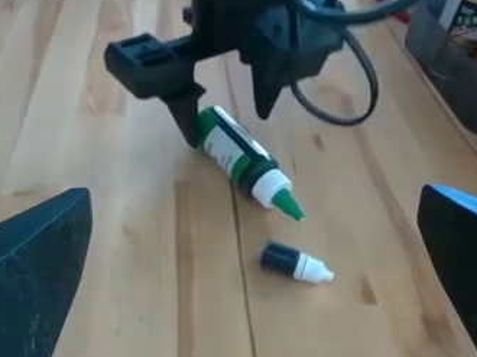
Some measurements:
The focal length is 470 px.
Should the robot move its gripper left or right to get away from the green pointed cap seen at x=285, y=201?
left

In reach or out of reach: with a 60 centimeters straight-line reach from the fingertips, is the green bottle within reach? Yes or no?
yes

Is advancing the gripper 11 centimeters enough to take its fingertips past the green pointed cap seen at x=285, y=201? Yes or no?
no

